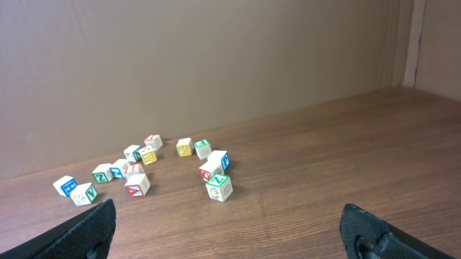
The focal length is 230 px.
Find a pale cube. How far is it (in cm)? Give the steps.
Pixel: (220, 189)
Edges: (210, 196), (230, 178)
Size in pixels = sqrt((230 - 210)^2 + (196 - 178)^2) = 27 px
Physical size: about 4.7 cm
Depth = focal length * physical size / size in pixels = 230 * 4.7 / 27 = 40.0 cm
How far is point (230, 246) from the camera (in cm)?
30.1
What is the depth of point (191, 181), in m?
0.45
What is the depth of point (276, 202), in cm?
35.4
